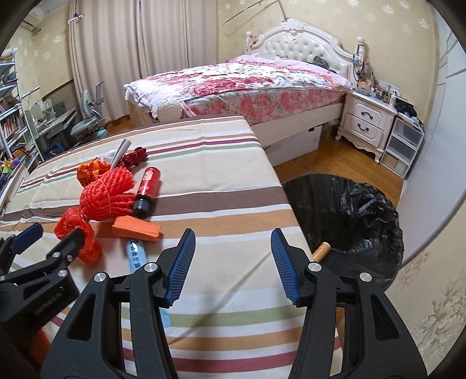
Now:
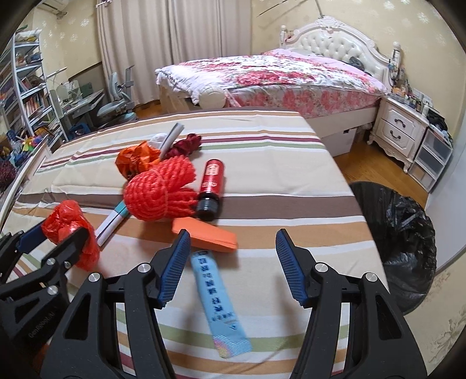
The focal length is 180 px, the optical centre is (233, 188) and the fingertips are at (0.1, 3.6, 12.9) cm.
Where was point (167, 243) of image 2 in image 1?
[116, 239]
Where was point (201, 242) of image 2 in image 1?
[131, 232]
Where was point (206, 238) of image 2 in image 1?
[135, 230]
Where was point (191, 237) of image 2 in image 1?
[123, 229]
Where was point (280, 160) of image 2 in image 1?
[210, 162]
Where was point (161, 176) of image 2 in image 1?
[104, 183]
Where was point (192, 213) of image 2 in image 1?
[131, 212]
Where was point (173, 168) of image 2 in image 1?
[113, 176]
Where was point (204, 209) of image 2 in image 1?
[138, 208]
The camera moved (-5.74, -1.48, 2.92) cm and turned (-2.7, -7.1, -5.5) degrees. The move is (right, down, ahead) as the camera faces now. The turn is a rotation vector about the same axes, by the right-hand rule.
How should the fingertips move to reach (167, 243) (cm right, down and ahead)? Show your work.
Match in image 1: (116, 239)
Lens distortion: too large to triangulate
Depth ≈ 15.5 cm
Right of the camera ≈ -6.3 cm
Down from the camera ≈ 5.2 cm
From the fingertips = (right, down, depth) − fingertips = (-6.3, 5.2, 15.5) − (0.1, 3.6, 12.9) = (-6.4, 1.6, 2.6) cm
Is that point where the fingertips would close? no
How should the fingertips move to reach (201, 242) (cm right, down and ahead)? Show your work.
Match in image 1: (131, 232)
Lens distortion: too large to triangulate
Depth ≈ 13.4 cm
Right of the camera ≈ -2.5 cm
Down from the camera ≈ 4.2 cm
From the fingertips = (right, down, depth) − fingertips = (-2.5, 4.2, 13.4) − (0.1, 3.6, 12.9) = (-2.6, 0.6, 0.5) cm
Is that point where the fingertips would close? maybe
